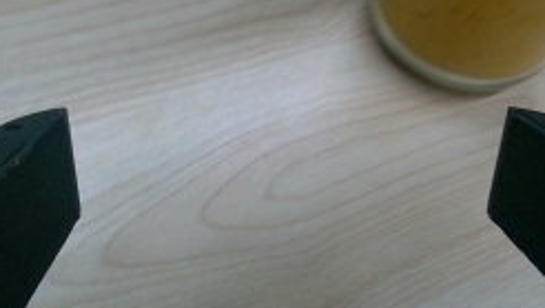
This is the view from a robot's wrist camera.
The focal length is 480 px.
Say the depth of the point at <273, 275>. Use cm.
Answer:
The point at <273, 275> sits 16.6 cm from the camera.
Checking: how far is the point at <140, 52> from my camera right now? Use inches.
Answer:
The camera is separated from the point at <140, 52> by 7.4 in.
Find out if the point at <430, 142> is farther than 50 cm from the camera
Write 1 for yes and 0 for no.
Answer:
0
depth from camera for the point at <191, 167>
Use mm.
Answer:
The distance from the camera to the point at <191, 167> is 178 mm.
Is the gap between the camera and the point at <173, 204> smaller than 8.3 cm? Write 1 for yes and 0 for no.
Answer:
0
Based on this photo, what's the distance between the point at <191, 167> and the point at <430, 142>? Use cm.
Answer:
Measured point to point, the point at <191, 167> and the point at <430, 142> are 9.6 cm apart.
